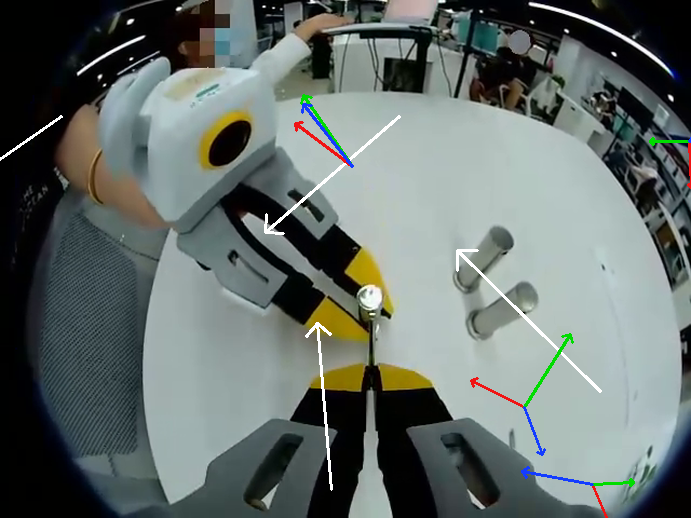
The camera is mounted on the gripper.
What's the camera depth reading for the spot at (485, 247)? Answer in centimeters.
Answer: 13.6 cm.
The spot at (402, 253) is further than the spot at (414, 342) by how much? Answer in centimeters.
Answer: 3.7 cm.
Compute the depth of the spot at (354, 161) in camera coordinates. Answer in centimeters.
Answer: 25.7 cm.
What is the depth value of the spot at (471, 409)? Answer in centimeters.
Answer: 12.8 cm.
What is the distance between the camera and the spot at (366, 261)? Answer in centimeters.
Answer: 13.5 cm.
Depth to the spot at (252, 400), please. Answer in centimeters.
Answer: 13.2 cm.
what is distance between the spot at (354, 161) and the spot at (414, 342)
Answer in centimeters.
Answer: 21.2 cm.
